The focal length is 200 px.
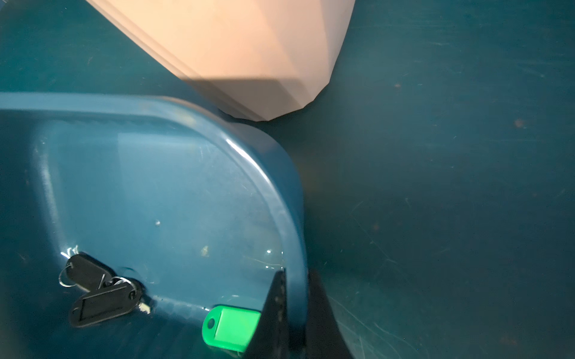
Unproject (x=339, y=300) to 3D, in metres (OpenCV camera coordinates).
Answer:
(0.040, 0.087, 0.149)

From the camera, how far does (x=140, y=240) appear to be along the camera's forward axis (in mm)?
152

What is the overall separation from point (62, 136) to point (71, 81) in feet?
0.722

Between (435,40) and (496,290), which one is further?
(435,40)

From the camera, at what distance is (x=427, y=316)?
0.138 m

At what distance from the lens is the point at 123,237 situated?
154 mm

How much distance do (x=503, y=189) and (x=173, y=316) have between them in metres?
0.272

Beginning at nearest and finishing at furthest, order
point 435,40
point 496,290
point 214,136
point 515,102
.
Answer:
point 214,136 < point 496,290 < point 515,102 < point 435,40

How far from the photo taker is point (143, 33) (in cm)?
10.1

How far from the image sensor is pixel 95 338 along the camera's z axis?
147mm

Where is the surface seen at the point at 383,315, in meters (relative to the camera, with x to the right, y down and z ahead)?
(0.069, 0.094, 0.142)

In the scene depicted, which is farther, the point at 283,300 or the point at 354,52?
the point at 354,52

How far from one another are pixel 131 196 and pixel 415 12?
1.043 feet

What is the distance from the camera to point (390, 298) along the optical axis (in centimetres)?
14.4

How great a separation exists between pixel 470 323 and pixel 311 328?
0.142 meters

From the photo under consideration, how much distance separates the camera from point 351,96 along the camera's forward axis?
199 millimetres

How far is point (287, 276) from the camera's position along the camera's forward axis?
0.073 meters
